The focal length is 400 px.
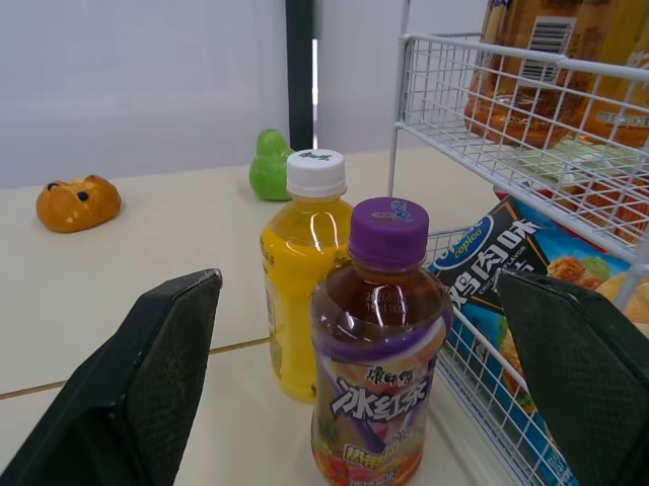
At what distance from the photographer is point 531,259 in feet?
0.754

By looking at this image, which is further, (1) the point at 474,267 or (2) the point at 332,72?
(2) the point at 332,72

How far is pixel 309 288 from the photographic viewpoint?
0.206 metres

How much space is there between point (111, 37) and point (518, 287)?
697 mm

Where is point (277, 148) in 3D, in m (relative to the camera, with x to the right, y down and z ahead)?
(-0.061, -0.117, 0.494)

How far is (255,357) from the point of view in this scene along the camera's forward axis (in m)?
0.289

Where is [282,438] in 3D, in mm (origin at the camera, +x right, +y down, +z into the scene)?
(-26, 117, 236)

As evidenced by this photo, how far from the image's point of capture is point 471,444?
232 mm

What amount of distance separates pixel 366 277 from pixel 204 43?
0.621 meters

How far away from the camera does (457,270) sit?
0.269 m

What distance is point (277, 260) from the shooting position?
20.7 centimetres

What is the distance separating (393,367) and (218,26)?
64.9 cm

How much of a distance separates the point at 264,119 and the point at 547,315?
0.706 metres

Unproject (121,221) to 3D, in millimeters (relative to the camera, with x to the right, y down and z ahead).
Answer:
(-243, -25, 469)

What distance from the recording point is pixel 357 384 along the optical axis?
161 millimetres

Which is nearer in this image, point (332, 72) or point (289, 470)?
point (289, 470)

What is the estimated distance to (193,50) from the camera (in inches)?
25.02

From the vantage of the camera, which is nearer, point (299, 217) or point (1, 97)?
point (299, 217)

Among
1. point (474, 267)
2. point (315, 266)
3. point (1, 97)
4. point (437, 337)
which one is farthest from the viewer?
point (1, 97)

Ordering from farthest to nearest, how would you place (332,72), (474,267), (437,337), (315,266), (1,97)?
(332,72) > (1,97) > (474,267) > (315,266) > (437,337)

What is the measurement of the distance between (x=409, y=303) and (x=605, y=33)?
0.177 meters

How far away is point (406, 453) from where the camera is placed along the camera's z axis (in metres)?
0.190
